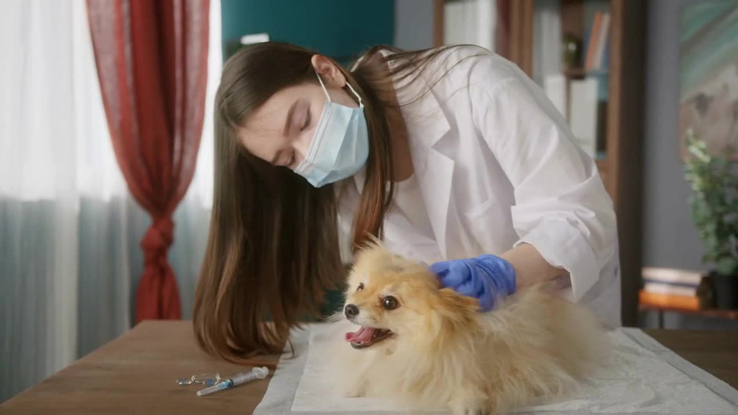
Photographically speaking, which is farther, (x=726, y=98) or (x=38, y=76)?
(x=726, y=98)

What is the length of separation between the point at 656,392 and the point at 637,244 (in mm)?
2840

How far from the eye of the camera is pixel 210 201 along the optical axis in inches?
122

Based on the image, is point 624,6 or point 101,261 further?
point 624,6

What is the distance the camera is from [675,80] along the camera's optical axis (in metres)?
3.54

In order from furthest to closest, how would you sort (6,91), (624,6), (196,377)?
(624,6) → (6,91) → (196,377)

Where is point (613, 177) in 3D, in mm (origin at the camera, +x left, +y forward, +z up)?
(-1302, 3291, 161)

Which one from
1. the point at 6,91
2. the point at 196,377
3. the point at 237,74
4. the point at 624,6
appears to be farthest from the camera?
the point at 624,6

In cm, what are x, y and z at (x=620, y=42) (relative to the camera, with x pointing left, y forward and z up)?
(-132, 324, 87)

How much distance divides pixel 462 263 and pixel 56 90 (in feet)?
6.96

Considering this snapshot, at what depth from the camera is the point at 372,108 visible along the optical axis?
140 centimetres

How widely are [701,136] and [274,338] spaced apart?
3053mm

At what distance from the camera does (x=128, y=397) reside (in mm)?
993

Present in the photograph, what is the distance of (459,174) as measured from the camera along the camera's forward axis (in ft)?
4.75

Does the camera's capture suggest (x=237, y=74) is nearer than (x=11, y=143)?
Yes

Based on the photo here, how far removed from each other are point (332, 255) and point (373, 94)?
41 centimetres

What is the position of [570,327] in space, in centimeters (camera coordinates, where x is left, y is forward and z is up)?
(-34, 106, -21)

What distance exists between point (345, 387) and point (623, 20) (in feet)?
9.62

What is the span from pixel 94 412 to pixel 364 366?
414 mm

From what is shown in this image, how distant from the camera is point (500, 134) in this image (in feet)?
4.17

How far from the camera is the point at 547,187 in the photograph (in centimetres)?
120

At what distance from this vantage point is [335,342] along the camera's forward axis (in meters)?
1.15

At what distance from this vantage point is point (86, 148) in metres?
2.71
